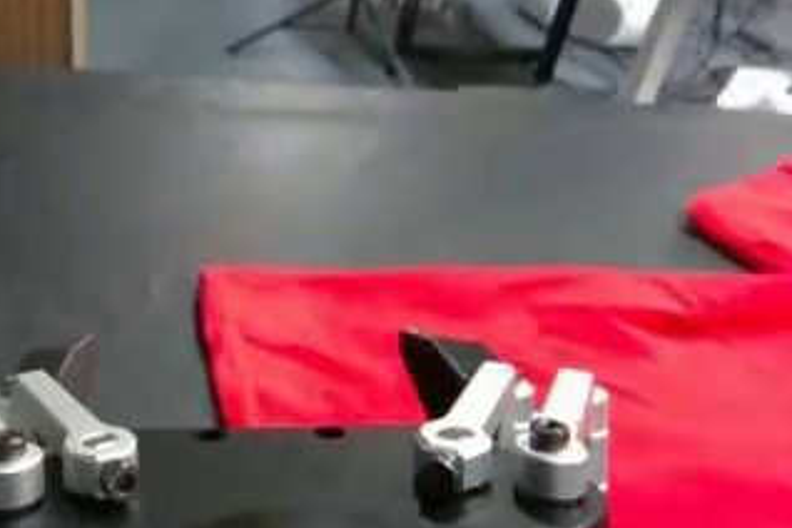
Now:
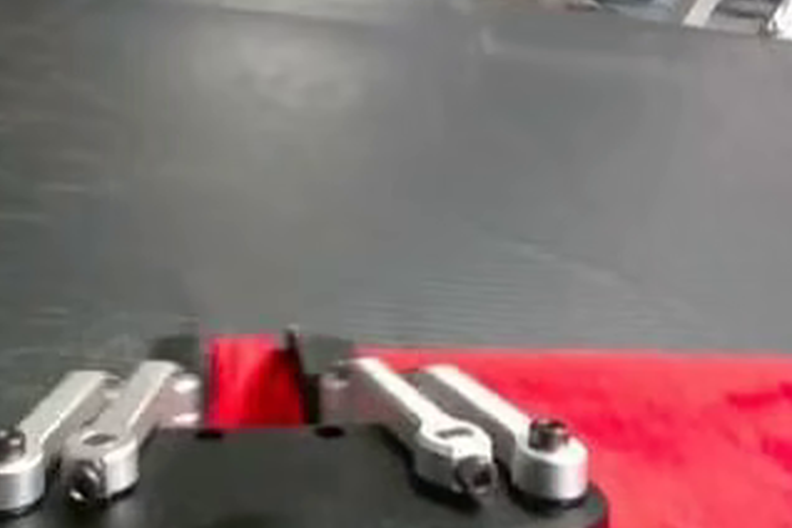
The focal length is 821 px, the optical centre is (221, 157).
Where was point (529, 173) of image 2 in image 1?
[406, 186]
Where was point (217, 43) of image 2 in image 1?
[210, 125]
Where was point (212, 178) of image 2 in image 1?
[211, 196]
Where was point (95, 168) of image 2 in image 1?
[143, 194]
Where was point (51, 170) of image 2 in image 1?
[118, 197]
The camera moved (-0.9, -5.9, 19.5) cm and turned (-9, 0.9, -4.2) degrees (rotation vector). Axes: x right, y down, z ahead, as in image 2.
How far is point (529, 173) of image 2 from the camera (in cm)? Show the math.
In image 1: (406, 186)
Lens distortion: small
Without the rotation = (406, 186) rotated by (9, -0.9, 4.2) degrees = (396, 70)
Parallax in x = 396 - 529 = -133 px
Pixels from centre = 396 - 221 = 175 px
Depth = (focal length * move right - pixels from centre * move ahead) / parallax = (821 * (-0.9) - 175 * 19.5) / (-133) = (-738.9 - 3412.5) / (-133) = -4151.4 / (-133) = 31.2 cm
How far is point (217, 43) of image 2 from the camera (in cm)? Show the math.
In image 1: (210, 125)
Lens distortion: small
Without the rotation = (210, 125) rotated by (9, -0.9, 4.2) degrees = (204, -7)
Parallax in y = -7 - 43 = -50 px
Pixels from centre = -7 - 157 = -164 px
Depth = (focal length * move down - pixels from centre * move ahead) / parallax = (821 * (-5.9) - (-164) * 19.5) / (-50) = (-4843.9 - (-3198)) / (-50) = -1645.9 / (-50) = 32.9 cm
